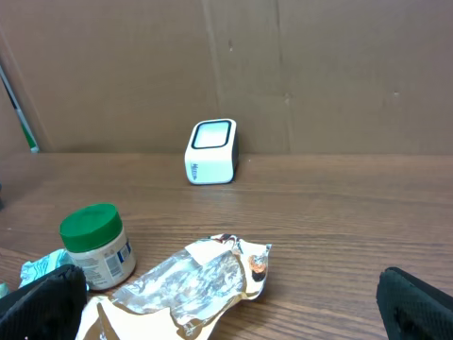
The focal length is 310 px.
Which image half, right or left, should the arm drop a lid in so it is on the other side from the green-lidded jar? right
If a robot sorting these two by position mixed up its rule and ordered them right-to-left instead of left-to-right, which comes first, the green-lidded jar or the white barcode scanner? the white barcode scanner
